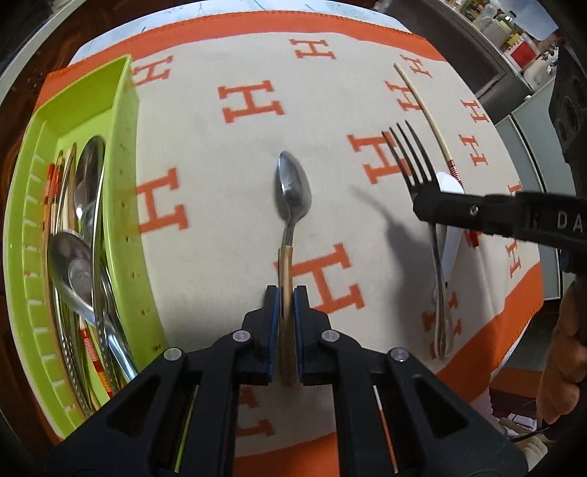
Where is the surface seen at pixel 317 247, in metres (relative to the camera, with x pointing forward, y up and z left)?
(0.139, -0.011, -0.018)

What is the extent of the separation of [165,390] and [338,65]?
27.6 cm

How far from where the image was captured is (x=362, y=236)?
5.73 inches

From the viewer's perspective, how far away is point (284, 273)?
12.9 cm

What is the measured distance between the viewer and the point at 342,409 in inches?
1.84

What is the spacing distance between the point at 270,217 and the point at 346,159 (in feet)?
0.24

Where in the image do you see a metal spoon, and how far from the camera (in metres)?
(293, 190), 0.131 metres

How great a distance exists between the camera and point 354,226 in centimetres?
14.6

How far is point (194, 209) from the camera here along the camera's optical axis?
13.2 cm

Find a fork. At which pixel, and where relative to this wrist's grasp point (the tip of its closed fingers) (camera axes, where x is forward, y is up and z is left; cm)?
(407, 154), offset (3.9, 10.1, -10.5)

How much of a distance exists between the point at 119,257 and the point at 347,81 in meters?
0.23

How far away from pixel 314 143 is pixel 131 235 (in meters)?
0.14

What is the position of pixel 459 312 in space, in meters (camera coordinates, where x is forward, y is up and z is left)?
(0.145, -0.071, -0.150)

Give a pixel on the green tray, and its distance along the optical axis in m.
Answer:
(121, 183), 0.102 m

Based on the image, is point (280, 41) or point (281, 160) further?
point (280, 41)

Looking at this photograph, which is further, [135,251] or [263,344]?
[135,251]

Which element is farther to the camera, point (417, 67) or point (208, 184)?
point (417, 67)

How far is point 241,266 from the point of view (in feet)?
0.42

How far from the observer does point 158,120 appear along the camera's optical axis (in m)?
0.14

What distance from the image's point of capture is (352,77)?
0.605 ft
